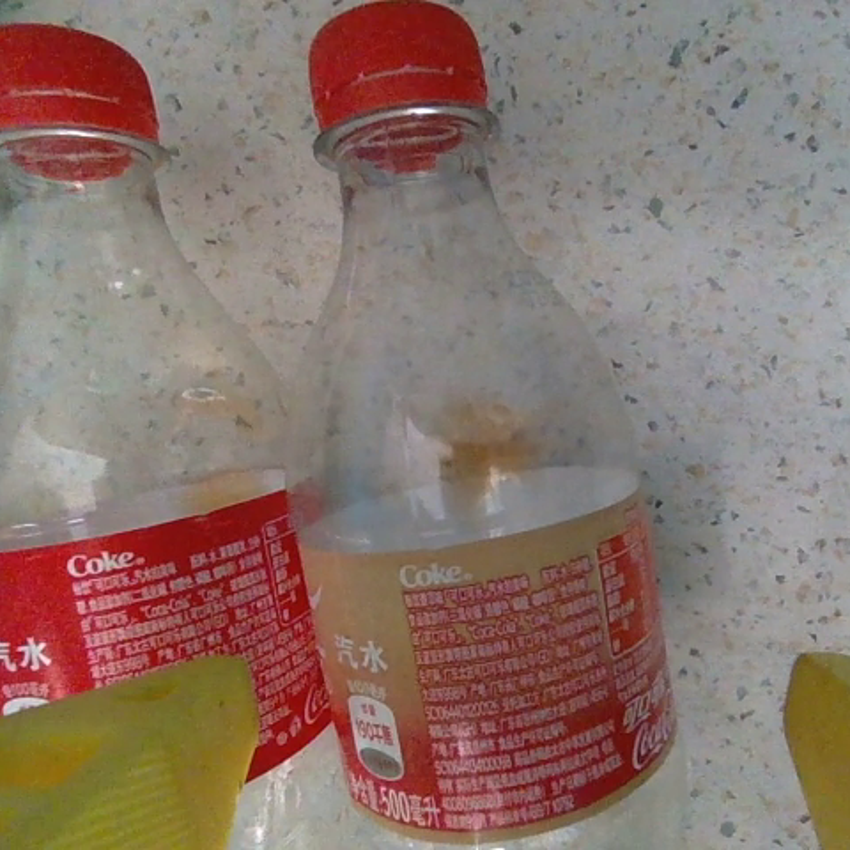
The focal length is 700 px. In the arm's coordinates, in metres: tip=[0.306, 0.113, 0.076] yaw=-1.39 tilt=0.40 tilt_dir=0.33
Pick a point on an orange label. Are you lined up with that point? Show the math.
Orange label: at (496, 668)
Going straight down, the gripper lands at: (521, 673)
Gap right in the image: about -0.004 m
Gap up in the image: about 0.001 m
Image right, in the arm's axes = (cos(yaw), sin(yaw)) = (cos(-1.39), sin(-1.39)) = (0.180, -0.984)
Image up, in the arm's axes = (-sin(yaw), cos(yaw)) = (0.984, 0.180)
Move = gap right * image right + gap up * image up = -0.004 * (0.180, -0.984) + 0.001 * (0.984, 0.180) = (0.000, 0.004) m
Target = tip + move = (0.306, 0.113) + (0.000, 0.004) = (0.306, 0.117) m
Distance to move = sqrt(0.000^2 + 0.004^2) = 0.004 m
Lined up (within 0.02 m)? 0.004 < 0.02, so yes
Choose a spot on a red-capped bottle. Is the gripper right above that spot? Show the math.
Red-capped bottle: at (477, 548)
Going straight down, the gripper lands at: (521, 673)
Gap right in the image: about -0.006 m
Gap up in the image: about 0.018 m
Image right, in the arm's axes = (cos(yaw), sin(yaw)) = (cos(-1.39), sin(-1.39)) = (0.180, -0.984)
Image up, in the arm's axes = (-sin(yaw), cos(yaw)) = (0.984, 0.180)
Move = gap right * image right + gap up * image up = -0.006 * (0.180, -0.984) + 0.018 * (0.984, 0.180) = (0.017, 0.009) m
Target = tip + move = (0.306, 0.113) + (0.017, 0.009) = (0.323, 0.122) m
Distance to move = sqrt(0.017^2 + 0.009^2) = 0.019 m
Lined up (within 0.02 m)? 0.019 < 0.02, so yes
